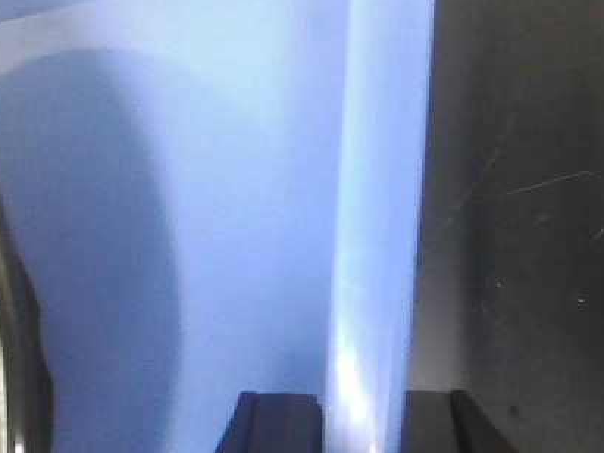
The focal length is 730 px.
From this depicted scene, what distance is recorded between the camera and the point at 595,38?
349 mm

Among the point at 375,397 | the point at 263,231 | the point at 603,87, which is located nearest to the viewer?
the point at 375,397

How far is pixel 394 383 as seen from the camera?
92mm

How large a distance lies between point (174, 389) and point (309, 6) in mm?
96

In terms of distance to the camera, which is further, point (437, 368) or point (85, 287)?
point (437, 368)

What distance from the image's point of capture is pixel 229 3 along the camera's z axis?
0.181 meters

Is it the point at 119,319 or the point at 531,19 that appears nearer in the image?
the point at 119,319

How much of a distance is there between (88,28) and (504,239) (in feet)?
0.794

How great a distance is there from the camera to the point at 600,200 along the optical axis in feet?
1.117

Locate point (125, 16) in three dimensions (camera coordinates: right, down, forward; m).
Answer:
(-0.044, -0.053, 0.190)

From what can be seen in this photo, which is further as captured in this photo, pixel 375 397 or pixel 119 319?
pixel 119 319

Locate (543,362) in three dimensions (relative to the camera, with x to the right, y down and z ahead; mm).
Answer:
(119, 68, 353)

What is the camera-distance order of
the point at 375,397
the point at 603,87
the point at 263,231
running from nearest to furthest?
the point at 375,397 < the point at 263,231 < the point at 603,87

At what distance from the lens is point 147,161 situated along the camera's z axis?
7.30 inches

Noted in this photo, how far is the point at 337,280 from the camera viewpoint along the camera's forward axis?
0.096 meters

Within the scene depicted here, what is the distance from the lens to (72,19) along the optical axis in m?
0.198

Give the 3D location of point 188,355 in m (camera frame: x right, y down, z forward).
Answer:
(-0.027, 0.031, 0.177)

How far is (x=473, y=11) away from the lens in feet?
1.279

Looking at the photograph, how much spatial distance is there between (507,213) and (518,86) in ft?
0.217

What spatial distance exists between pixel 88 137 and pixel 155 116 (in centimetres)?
2.1

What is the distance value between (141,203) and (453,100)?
0.249 metres

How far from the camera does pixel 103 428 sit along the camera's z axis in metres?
0.176
